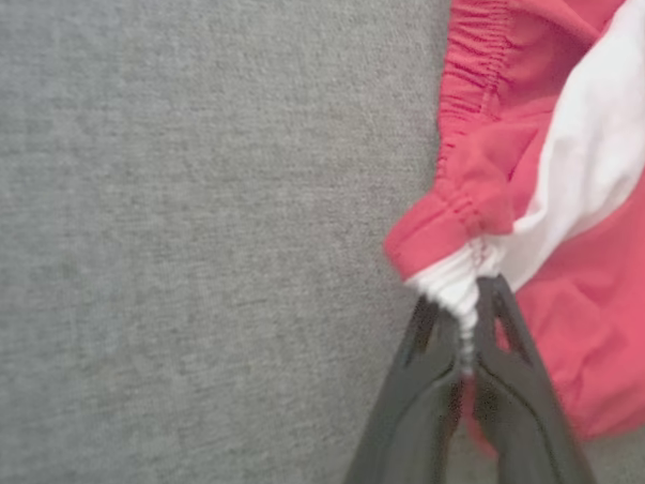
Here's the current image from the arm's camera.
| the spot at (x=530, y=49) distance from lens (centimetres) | 15.0 |
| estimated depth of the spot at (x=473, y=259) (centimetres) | 9.2 |
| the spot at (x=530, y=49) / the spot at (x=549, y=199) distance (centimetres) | 7.1 |
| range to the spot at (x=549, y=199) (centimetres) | 10.2 |
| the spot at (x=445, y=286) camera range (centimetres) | 8.8 |
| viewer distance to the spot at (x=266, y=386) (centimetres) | 11.4 |
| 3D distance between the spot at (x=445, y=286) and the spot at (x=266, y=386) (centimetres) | 4.6 |
